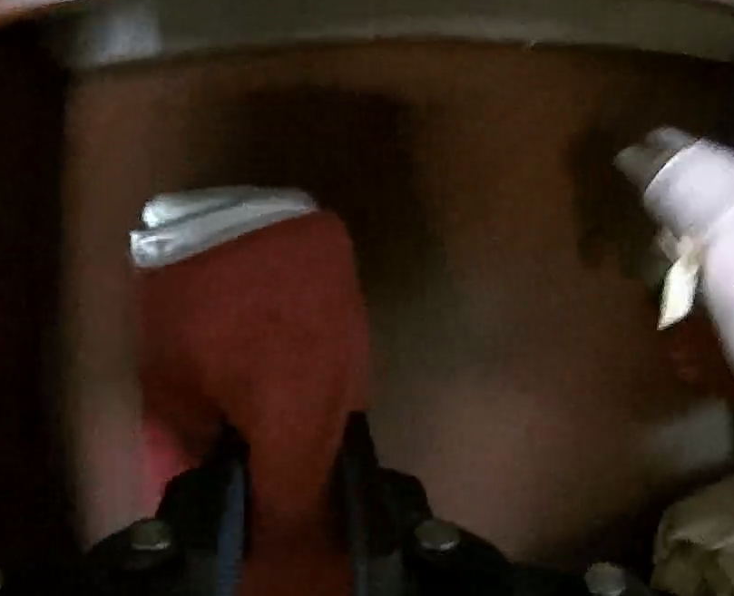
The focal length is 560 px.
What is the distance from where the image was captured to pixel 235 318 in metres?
0.12

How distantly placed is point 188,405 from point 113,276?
7.2 centimetres

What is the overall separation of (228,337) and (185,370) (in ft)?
0.04

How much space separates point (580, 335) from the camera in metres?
0.19

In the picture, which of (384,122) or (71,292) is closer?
(71,292)

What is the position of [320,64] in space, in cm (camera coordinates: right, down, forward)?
(-1.7, -9.3, 20.8)

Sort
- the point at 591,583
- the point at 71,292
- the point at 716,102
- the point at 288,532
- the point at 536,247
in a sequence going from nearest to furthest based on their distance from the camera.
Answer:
the point at 591,583, the point at 288,532, the point at 71,292, the point at 536,247, the point at 716,102

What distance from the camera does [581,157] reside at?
0.21 meters

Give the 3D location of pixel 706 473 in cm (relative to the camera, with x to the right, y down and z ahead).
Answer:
(13.6, 6.8, 18.3)

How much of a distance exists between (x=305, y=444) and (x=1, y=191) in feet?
0.38

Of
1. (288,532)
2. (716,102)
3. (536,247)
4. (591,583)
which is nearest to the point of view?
(591,583)

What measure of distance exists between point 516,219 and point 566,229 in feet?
0.07

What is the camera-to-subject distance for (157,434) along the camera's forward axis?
4.79 inches

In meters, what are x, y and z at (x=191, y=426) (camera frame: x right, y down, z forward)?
(-0.039, 0.029, 0.118)

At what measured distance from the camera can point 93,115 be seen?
0.611 ft

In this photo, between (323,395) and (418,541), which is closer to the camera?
(418,541)

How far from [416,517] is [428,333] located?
0.09 meters

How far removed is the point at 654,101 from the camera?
0.765ft

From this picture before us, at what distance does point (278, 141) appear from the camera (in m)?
0.19

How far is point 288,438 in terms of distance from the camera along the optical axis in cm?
11.4

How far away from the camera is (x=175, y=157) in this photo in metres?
0.19

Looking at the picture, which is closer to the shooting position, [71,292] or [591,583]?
[591,583]

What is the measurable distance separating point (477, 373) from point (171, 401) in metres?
0.10
